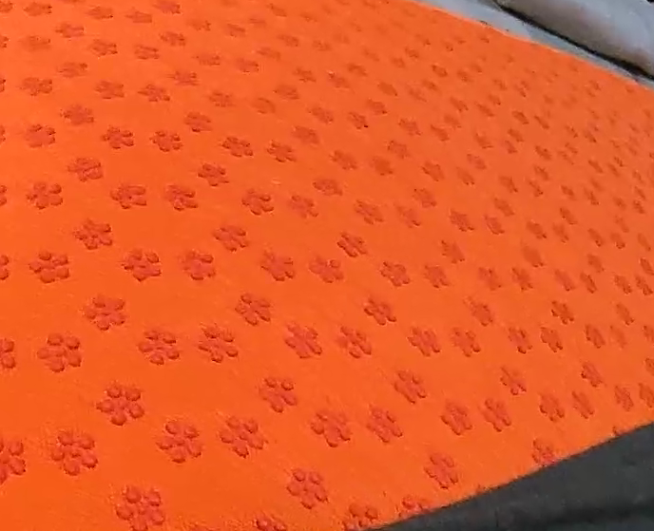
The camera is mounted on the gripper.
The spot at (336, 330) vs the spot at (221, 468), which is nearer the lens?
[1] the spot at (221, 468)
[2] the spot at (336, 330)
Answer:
1
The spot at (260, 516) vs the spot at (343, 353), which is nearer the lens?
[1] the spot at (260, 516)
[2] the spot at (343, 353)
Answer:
1
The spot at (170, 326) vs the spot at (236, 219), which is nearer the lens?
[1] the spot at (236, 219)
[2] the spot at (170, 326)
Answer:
2
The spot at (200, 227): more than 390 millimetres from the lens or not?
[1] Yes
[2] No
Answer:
2
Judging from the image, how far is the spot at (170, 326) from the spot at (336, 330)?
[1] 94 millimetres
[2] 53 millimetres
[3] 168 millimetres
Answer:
2
